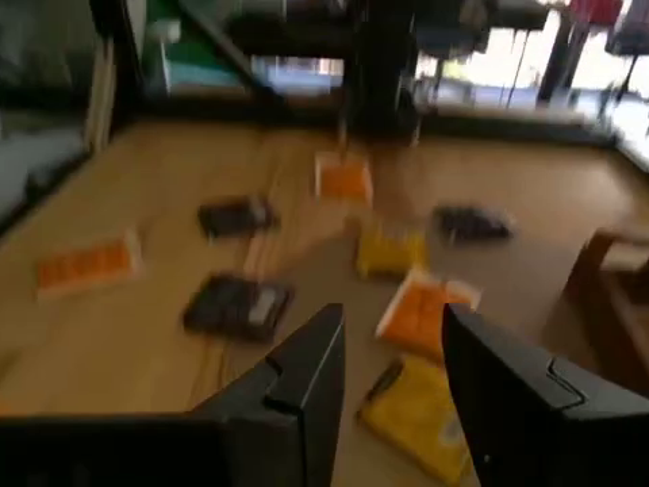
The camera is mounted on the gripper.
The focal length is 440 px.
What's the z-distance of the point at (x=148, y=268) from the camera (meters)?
Roughly 0.399 meters
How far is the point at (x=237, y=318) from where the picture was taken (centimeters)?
Roughly 34.5 centimeters
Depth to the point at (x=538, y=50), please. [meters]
Roughly 2.660 meters
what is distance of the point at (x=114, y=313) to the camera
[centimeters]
Roughly 35.5 centimeters
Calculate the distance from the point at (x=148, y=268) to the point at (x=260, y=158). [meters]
Roughly 0.232 meters
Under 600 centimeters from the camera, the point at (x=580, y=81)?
Yes
